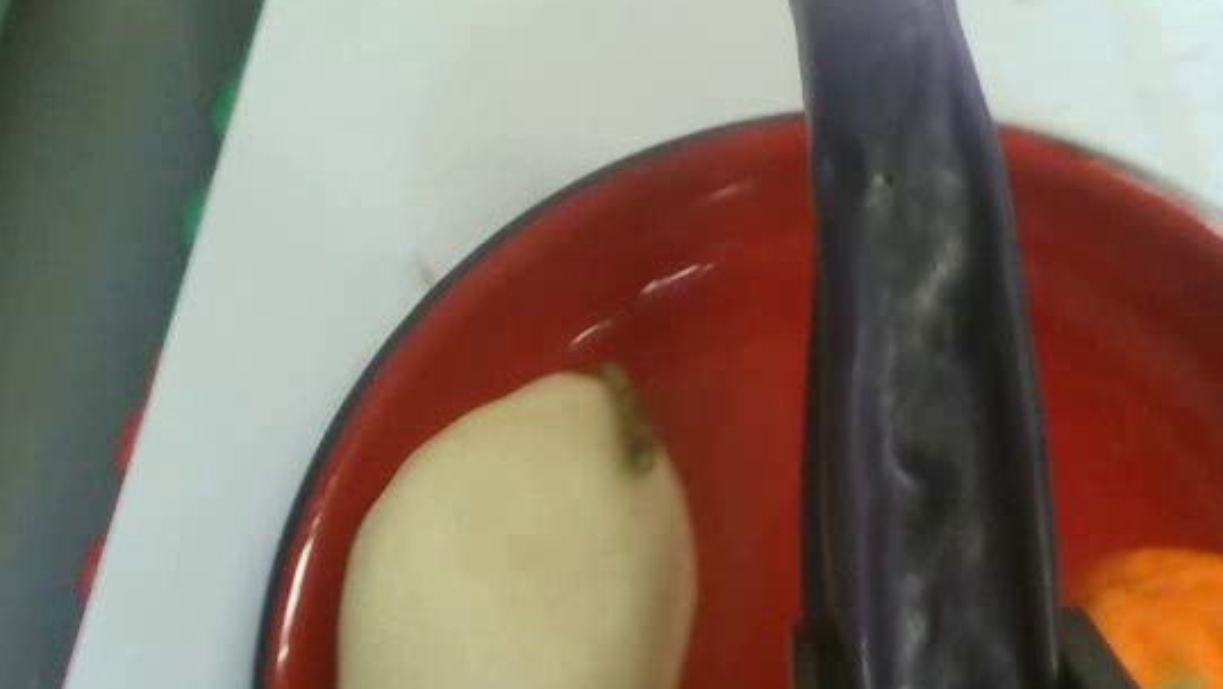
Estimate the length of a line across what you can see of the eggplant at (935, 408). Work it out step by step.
Real span ≈ 2.8 cm
Edge pixels: (808, 417), (1039, 402)
Span in the image = √((1039 - 808)² + (417 - 402)²) = 231 px
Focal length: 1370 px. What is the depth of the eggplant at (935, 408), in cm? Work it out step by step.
Depth = focal length · real span / span in the image = 1370 · 2.8 / 231 = 16.6 cm
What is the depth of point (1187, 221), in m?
0.290
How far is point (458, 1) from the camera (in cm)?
35.4
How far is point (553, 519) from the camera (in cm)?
25.6
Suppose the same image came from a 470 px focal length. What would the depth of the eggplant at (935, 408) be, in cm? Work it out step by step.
Depth = focal length · real span / span in the image = 470 · 2.8 / 231 = 5.7 cm
